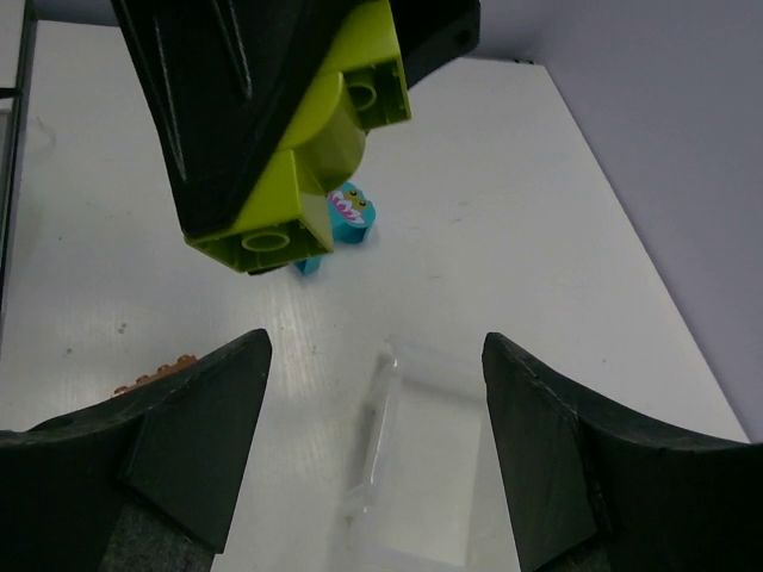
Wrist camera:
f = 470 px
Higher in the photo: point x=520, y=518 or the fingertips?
the fingertips
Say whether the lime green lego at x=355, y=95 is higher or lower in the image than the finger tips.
higher
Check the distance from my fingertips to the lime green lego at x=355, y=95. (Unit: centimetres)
7.5
